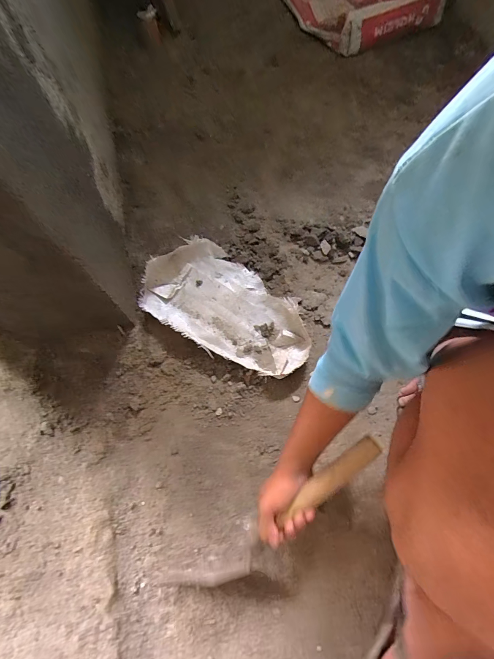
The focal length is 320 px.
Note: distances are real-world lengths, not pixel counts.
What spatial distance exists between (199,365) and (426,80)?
4.317ft

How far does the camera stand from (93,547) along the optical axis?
57.2 cm

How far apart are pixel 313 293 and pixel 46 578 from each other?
0.75 m

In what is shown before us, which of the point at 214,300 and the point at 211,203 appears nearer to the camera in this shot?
the point at 214,300

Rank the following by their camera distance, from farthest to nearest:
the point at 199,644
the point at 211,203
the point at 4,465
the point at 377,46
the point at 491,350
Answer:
the point at 377,46 > the point at 211,203 > the point at 4,465 > the point at 199,644 > the point at 491,350

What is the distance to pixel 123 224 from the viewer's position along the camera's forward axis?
835mm

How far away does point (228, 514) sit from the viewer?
23.66 inches

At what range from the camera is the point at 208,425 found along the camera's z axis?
658 millimetres

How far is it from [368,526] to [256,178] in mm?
918

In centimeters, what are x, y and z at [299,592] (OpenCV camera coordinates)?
(9.1, 45.9, 56.0)

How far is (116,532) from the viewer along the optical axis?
0.59 meters

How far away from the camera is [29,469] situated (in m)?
0.62

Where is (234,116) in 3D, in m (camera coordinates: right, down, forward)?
(-0.043, -0.741, 1.117)

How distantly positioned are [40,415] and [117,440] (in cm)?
16.6

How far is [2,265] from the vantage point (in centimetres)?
47.2

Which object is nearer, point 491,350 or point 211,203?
point 491,350

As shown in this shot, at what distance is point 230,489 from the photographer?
0.61 m

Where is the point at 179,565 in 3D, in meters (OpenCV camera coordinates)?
(-0.121, 0.420, 0.571)

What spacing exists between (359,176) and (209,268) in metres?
0.53

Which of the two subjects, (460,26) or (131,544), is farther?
(460,26)

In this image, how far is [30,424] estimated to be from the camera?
0.65 meters

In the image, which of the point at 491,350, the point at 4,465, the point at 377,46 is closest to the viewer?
the point at 491,350

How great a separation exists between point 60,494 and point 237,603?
374mm
